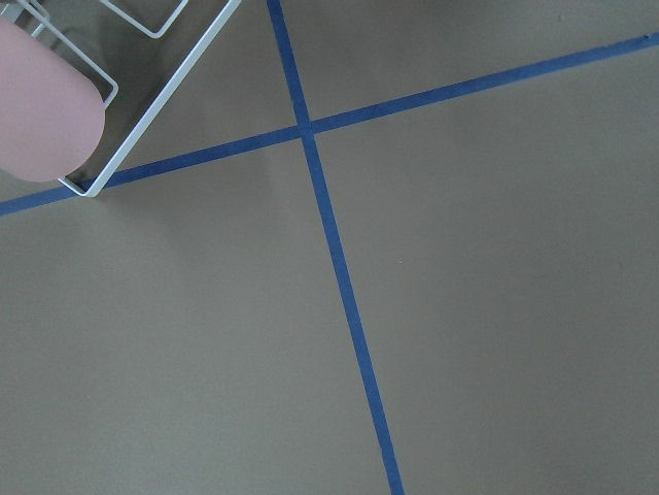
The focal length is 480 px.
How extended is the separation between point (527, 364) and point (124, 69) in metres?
0.380

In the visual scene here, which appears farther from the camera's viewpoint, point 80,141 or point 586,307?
point 586,307

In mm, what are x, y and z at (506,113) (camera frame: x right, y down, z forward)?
(133, -103, 361)

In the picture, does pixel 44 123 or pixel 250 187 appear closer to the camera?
pixel 44 123

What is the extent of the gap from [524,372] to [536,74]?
0.226 metres

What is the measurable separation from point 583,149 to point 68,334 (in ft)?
1.373

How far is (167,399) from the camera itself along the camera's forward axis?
14.65 inches

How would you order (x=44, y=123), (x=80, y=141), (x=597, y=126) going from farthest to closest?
1. (x=597, y=126)
2. (x=80, y=141)
3. (x=44, y=123)

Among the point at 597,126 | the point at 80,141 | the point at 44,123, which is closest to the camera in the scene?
the point at 44,123

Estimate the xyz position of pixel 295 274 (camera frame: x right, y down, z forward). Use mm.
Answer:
(-27, 19, 367)

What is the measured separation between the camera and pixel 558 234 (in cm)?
36.5

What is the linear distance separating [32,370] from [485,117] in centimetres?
39.9

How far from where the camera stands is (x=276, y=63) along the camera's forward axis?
1.181 ft

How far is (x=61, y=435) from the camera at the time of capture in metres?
0.374

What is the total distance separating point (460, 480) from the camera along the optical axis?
37.4 cm

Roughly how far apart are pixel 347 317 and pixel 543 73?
0.772 feet

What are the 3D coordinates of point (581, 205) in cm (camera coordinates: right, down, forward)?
(19.1, -3.4, 36.3)

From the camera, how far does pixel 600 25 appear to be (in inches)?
14.05

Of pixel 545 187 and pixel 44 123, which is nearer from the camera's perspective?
pixel 44 123

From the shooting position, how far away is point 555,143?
0.361 meters

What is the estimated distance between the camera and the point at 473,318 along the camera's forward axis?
36.8cm

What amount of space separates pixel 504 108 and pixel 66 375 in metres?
0.393

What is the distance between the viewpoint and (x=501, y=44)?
14.10 inches
